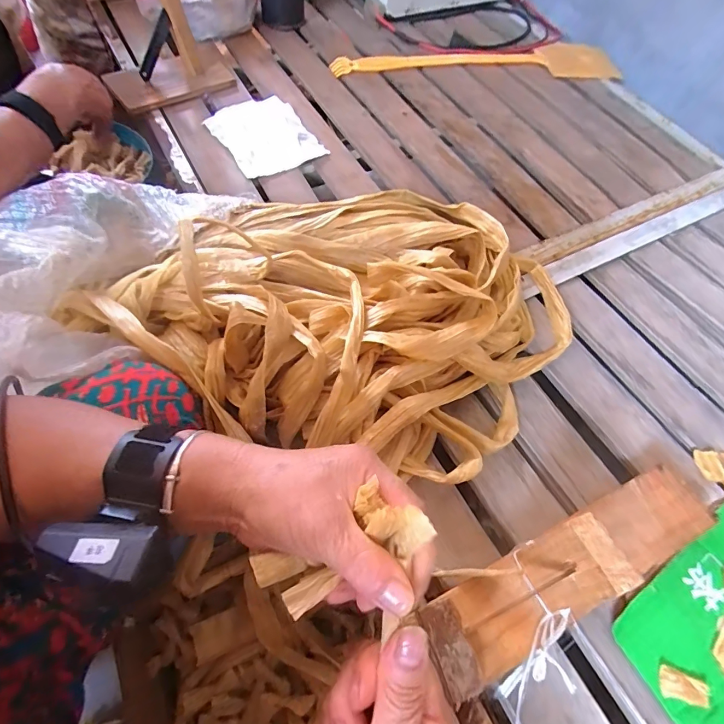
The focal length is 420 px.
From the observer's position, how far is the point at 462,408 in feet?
1.364

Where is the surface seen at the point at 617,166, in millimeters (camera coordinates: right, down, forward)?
(403, -308, 657)

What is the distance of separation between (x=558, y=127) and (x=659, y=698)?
0.745 m

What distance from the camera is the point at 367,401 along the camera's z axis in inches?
14.12

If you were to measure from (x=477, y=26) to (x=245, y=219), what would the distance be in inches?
29.37

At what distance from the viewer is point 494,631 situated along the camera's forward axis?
30.2 cm

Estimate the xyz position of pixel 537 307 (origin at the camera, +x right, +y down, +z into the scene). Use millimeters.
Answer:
(207, -65, 494)

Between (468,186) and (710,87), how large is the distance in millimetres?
524

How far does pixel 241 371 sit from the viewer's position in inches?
16.25

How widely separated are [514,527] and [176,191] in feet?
1.697

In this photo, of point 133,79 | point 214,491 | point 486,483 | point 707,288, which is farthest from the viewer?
point 133,79

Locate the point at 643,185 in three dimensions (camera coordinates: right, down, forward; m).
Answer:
(0.430, -0.270, 0.637)

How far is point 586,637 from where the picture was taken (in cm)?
31.9

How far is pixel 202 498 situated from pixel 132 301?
25.3 centimetres

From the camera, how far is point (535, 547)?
11.39 inches

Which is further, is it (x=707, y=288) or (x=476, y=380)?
(x=707, y=288)

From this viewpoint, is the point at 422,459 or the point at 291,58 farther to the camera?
the point at 291,58

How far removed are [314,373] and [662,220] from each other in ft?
1.793

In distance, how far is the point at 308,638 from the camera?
439 millimetres

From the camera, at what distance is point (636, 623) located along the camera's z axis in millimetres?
320

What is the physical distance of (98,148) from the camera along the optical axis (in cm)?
71.1

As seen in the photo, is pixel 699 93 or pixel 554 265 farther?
pixel 699 93

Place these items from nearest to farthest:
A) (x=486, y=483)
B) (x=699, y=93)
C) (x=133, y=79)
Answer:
(x=486, y=483) → (x=133, y=79) → (x=699, y=93)
